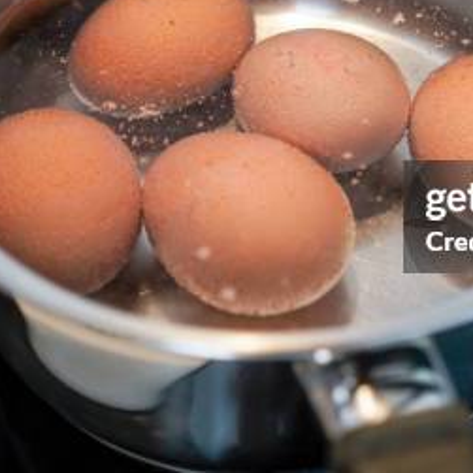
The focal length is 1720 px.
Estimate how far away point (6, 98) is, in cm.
49.0
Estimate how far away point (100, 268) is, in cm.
44.3
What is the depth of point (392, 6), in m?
0.536
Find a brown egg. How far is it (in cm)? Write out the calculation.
Position in the image: (247, 223)
Edges: (146, 178), (345, 266)
Apparent size = sqrt((345 - 146)**2 + (266 - 178)**2) = 218 px
Actual size ~ 5.5 cm
Distance from the camera = focal length * actual size / apparent size = 1720 * 5.5 / 218 = 43.4 cm
